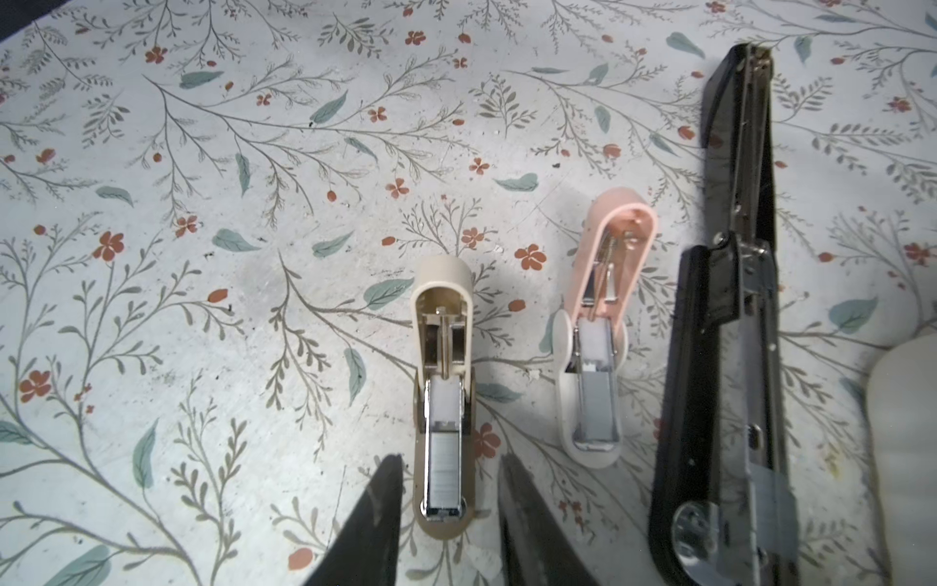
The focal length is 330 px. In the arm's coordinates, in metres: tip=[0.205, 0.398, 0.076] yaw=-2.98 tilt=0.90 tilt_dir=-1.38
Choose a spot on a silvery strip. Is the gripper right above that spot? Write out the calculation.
Silvery strip: at (445, 474)
Spot straight below the gripper: (451, 464)
Offset right in the picture ≈ -0.003 m
Offset up in the picture ≈ -0.004 m
Picture right, in the arm's axes = (cos(yaw), sin(yaw)) = (cos(-2.98), sin(-2.98)) = (-0.987, -0.161)
Picture up, in the arm's axes = (-sin(yaw), cos(yaw)) = (0.161, -0.987)
Move = offset right · picture right + offset up · picture up = -0.003 · (-0.987, -0.161) + (-0.004) · (0.161, -0.987) = (0.002, 0.004) m
New position = tip + move = (0.205, 0.398) + (0.002, 0.004) = (0.207, 0.402) m
Distance to move = √(0.002² + 0.004²) = 0.004 m
Lined up (within 0.02 m)? 0.004 < 0.02, so yes
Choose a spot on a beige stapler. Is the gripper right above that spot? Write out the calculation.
Beige stapler: at (443, 406)
Spot straight below the gripper: (451, 464)
Offset right in the picture ≈ -0.004 m
Offset up in the picture ≈ 0.021 m
Picture right, in the arm's axes = (cos(yaw), sin(yaw)) = (cos(-2.98), sin(-2.98)) = (-0.987, -0.161)
Picture up, in the arm's axes = (-sin(yaw), cos(yaw)) = (0.161, -0.987)
Move = offset right · picture right + offset up · picture up = -0.004 · (-0.987, -0.161) + 0.021 · (0.161, -0.987) = (0.007, -0.020) m
New position = tip + move = (0.205, 0.398) + (0.007, -0.020) = (0.212, 0.378) m
Distance to move = √(0.007² + (-0.020)²) = 0.021 m
Lined up (within 0.02 m)? 0.021 ≥ 0.02, so no
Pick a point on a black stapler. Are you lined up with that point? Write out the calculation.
Black stapler: at (710, 365)
Spot straight below the gripper: (451, 464)
Offset right in the picture ≈ 0.122 m
Offset up in the picture ≈ 0.037 m
Picture right, in the arm's axes = (cos(yaw), sin(yaw)) = (cos(-2.98), sin(-2.98)) = (-0.987, -0.161)
Picture up, in the arm's axes = (-sin(yaw), cos(yaw)) = (0.161, -0.987)
Move = offset right · picture right + offset up · picture up = 0.122 · (-0.987, -0.161) + 0.037 · (0.161, -0.987) = (-0.114, -0.056) m
New position = tip + move = (0.205, 0.398) + (-0.114, -0.056) = (0.091, 0.342) m
Distance to move = √((-0.114)² + (-0.056)²) = 0.127 m
Lined up (within 0.02 m)? 0.127 ≥ 0.02, so no
